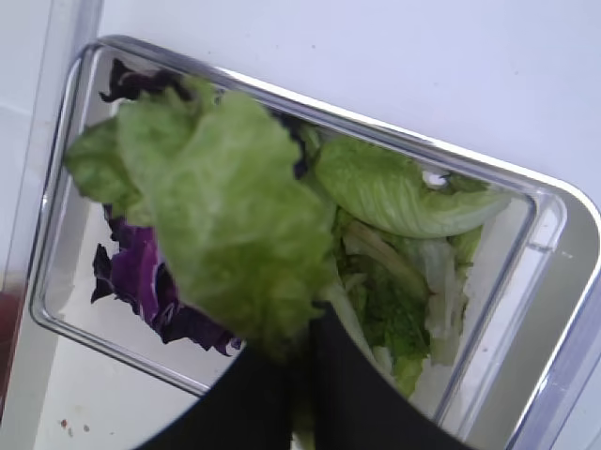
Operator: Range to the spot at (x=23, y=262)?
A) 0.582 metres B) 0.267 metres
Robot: B
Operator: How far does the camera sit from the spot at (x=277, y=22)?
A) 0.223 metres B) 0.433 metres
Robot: A
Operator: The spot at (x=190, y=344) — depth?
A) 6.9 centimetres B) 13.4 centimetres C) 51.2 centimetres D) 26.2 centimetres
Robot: D
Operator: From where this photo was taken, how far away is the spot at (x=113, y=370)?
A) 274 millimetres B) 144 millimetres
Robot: A
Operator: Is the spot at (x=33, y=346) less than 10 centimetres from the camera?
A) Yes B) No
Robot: B
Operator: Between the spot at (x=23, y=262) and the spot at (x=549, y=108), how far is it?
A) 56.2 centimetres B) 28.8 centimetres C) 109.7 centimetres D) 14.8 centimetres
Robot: B
